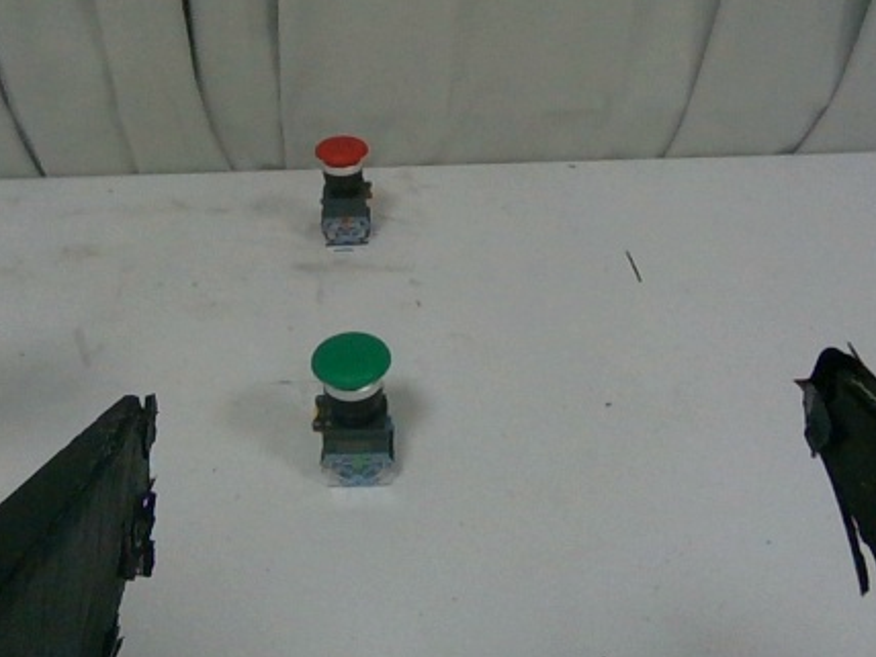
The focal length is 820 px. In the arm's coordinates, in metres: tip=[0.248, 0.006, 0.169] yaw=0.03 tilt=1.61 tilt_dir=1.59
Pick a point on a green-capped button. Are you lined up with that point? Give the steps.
Green-capped button: at (351, 361)
Where the gripper would land if lowered vertically: below the picture
Offset right in the picture ≈ -0.029 m
Offset up in the picture ≈ 0.231 m
Picture right, in the arm's axes = (cos(yaw), sin(yaw)) = (cos(0.03), sin(0.03)) = (1.000, 0.030)
Picture up, in the arm's axes = (-sin(yaw), cos(yaw)) = (-0.030, 1.000)
Move = offset right × picture right + offset up × picture up = -0.029 × (1.000, 0.030) + 0.231 × (-0.030, 1.000) = (-0.036, 0.230) m
Target = tip + move = (0.248, 0.006) + (-0.036, 0.230) = (0.212, 0.236) m
Length of the move = √((-0.036)² + 0.230²) = 0.233 m
Lined up (within 0.02 m)? 0.233 ≥ 0.02, so no
